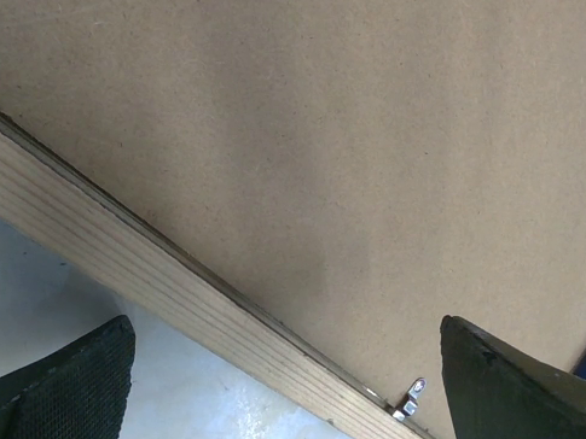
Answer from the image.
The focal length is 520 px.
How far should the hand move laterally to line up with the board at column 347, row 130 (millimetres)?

right: 19 mm

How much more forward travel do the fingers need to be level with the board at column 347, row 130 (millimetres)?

about 59 mm

